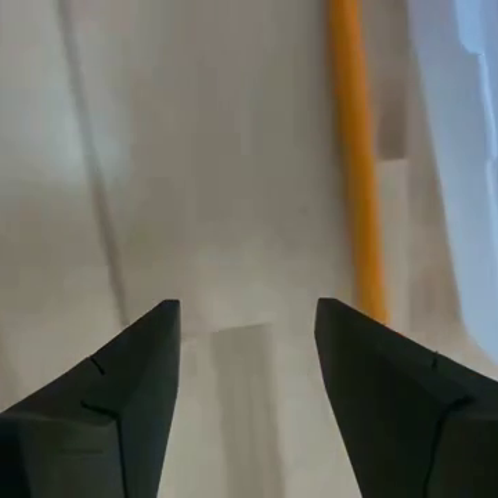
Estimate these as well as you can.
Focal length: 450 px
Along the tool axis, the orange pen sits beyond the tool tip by 0.032m.
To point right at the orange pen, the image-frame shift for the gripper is up.
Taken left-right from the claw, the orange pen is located 0.023m to the right.
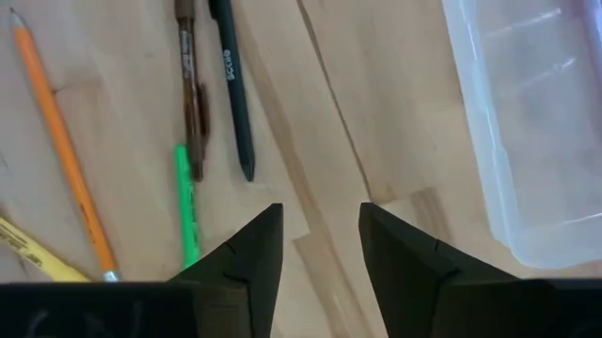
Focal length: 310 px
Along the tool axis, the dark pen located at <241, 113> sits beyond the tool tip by 0.092m.
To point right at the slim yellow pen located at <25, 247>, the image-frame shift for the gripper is down.
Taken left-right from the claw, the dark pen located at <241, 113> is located 0.047m to the left.
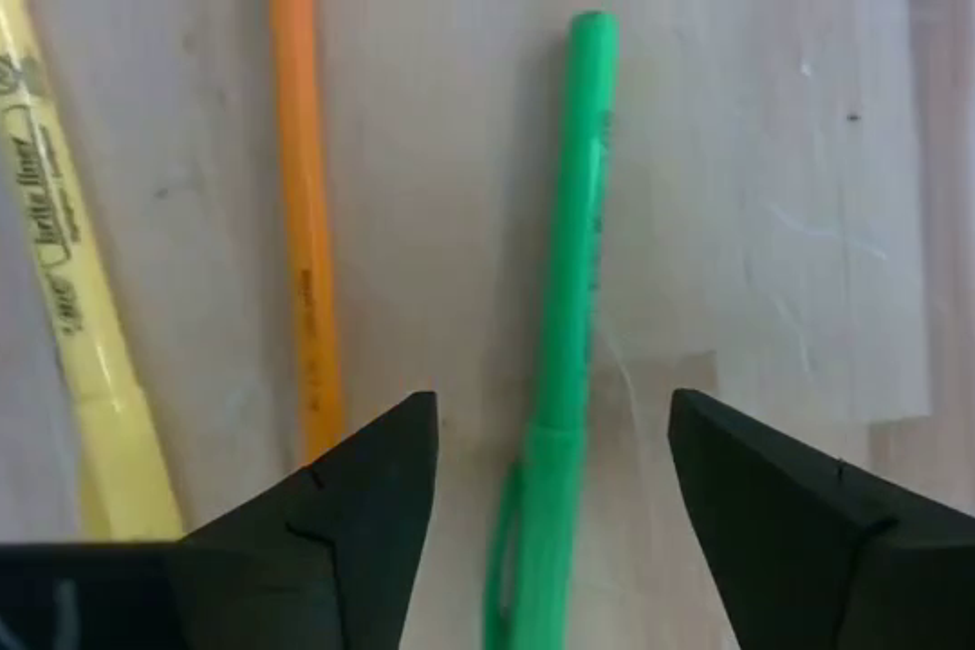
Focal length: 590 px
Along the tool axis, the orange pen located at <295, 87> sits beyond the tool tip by 0.018m.
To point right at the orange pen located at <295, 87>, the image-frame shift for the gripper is up.
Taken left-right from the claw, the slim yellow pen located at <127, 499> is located 0.083m to the left.
